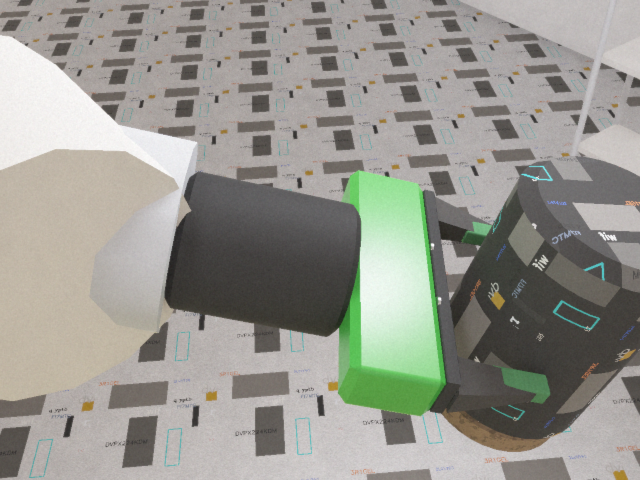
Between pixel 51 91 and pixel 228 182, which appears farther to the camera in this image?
pixel 228 182

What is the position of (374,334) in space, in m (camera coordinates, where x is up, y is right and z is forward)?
(-0.037, 0.021, 0.272)

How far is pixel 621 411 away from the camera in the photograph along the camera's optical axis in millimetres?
1413

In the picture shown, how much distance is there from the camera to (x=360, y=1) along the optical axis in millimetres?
3009

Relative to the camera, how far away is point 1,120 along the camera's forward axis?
23.9 cm

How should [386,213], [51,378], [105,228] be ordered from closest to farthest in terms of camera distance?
[105,228]
[51,378]
[386,213]

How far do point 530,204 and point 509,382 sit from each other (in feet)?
0.240

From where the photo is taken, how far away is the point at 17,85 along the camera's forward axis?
263mm

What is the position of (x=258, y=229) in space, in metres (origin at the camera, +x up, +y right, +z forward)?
(0.004, -0.025, 0.277)

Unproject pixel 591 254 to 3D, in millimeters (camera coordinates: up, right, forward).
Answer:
(-5, 101, 258)

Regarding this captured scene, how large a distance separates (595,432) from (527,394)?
123.4 cm

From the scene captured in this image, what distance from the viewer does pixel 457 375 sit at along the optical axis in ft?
0.886

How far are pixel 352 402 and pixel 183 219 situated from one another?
98 millimetres

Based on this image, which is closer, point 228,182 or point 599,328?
point 599,328

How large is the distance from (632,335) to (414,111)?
209.9cm

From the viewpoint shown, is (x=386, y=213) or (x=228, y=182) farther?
(x=386, y=213)

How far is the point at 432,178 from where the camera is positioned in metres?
2.028

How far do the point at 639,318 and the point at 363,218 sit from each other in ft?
0.406

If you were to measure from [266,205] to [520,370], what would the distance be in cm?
12.6

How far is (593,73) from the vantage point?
156.2 centimetres

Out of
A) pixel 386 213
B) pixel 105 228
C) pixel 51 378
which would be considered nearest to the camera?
pixel 105 228

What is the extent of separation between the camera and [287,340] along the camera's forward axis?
1.580 metres

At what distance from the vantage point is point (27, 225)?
23.2 centimetres
